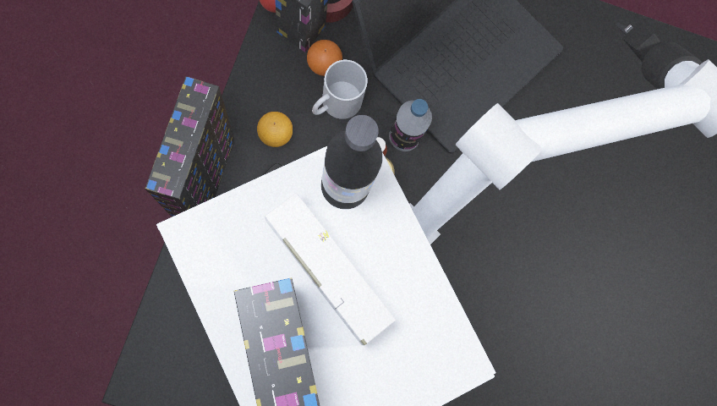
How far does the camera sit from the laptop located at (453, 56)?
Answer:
About 1.51 metres
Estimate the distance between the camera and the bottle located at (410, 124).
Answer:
About 1.34 metres
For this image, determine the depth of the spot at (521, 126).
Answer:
About 0.85 metres
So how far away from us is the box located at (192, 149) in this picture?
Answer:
About 1.13 metres
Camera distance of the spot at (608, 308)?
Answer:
About 1.45 metres
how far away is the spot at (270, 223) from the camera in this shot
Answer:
About 0.83 metres
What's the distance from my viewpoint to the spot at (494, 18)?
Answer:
About 1.54 metres
